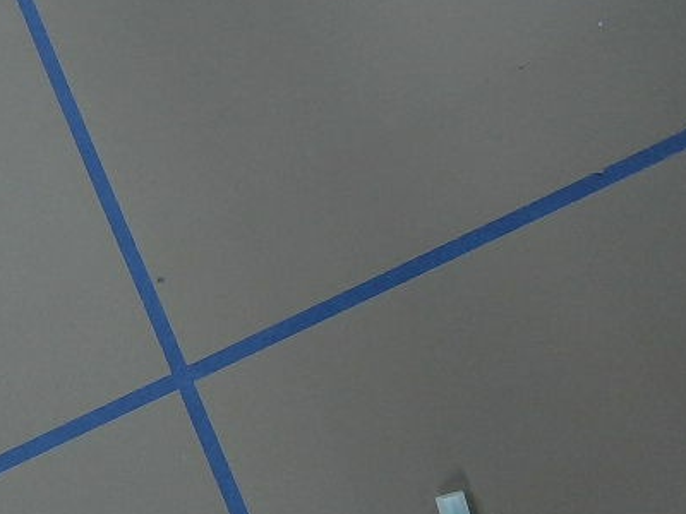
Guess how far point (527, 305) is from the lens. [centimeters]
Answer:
It's roughly 46.1 cm from the lens.
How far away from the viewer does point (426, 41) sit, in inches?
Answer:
Close to 19.1 in.
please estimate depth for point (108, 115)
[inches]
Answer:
19.4 in, roughly.
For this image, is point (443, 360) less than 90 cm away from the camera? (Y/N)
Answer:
Y
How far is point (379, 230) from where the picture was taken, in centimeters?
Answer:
Close to 47.1 cm.
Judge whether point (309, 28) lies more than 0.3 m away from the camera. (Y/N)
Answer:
Y
